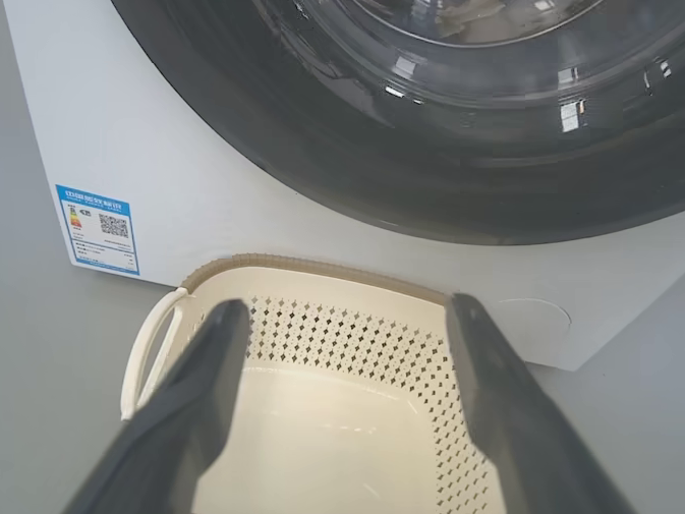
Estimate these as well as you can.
nearer of the surface at <314, 73> and the surface at <11, 377>: surface at <314, 73>
the surface at <104, 196> camera range (inches): 17
the surface at <418, 245> depth value (inches): 17
